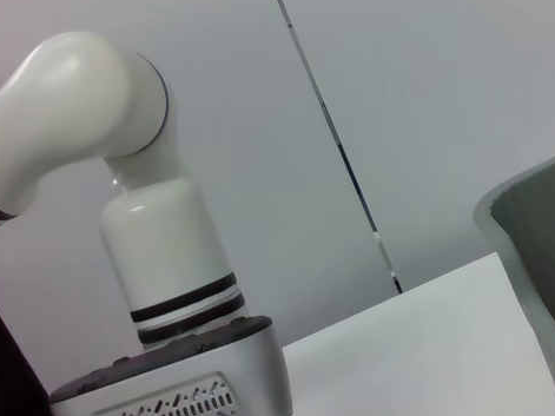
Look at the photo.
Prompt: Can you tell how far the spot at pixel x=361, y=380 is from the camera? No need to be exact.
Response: Its depth is about 26 in.

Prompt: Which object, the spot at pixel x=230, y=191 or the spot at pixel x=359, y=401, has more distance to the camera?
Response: The spot at pixel x=230, y=191 lies farther out.

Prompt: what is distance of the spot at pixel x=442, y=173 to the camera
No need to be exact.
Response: It's about 30 in away.

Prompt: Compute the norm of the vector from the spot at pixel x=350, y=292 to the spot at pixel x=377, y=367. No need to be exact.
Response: That's roughly 6 in.

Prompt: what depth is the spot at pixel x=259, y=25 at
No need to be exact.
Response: About 28 in from the camera.

